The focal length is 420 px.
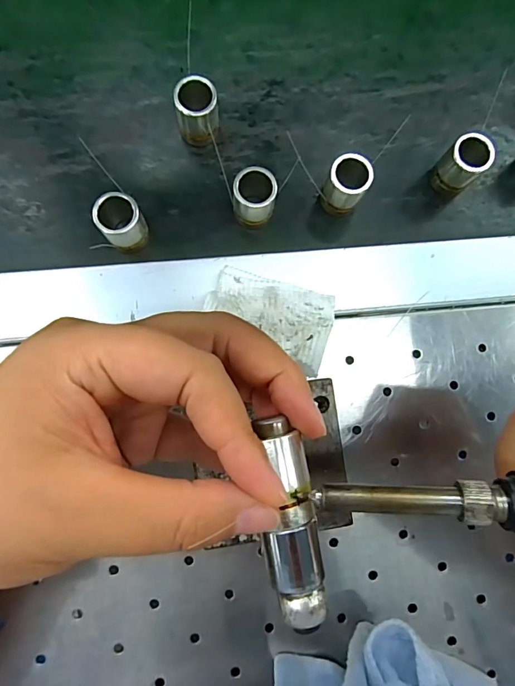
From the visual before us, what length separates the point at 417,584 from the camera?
236 mm

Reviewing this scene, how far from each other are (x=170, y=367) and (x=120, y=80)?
8.75 inches

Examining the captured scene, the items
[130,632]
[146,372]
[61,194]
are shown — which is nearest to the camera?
[146,372]

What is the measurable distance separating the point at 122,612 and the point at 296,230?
234 millimetres

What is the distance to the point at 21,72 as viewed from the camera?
254 mm

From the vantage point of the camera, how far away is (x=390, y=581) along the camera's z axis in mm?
239

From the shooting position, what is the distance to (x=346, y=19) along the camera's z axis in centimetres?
26.8

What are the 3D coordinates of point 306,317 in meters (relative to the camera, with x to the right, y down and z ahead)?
(0.028, -0.014, 0.235)

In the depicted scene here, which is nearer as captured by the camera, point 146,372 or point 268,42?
point 146,372

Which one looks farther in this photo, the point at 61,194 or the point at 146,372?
the point at 61,194

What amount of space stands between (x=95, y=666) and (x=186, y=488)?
6.79 inches

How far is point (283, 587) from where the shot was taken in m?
0.14

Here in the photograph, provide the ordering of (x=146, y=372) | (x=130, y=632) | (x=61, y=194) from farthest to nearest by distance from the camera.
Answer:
(x=61, y=194) > (x=130, y=632) > (x=146, y=372)

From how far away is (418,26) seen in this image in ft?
0.89

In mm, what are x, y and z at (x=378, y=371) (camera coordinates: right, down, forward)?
(224, 53, 782)

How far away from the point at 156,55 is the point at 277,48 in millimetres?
76

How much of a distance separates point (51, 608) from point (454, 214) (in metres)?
0.32

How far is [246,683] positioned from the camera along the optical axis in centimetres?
22.5

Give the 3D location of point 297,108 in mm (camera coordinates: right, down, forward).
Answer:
(25, -145, 261)

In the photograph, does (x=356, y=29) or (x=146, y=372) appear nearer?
(x=146, y=372)

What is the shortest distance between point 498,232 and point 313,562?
0.23m

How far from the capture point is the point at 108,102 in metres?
0.26

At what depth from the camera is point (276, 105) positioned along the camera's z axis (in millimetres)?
260
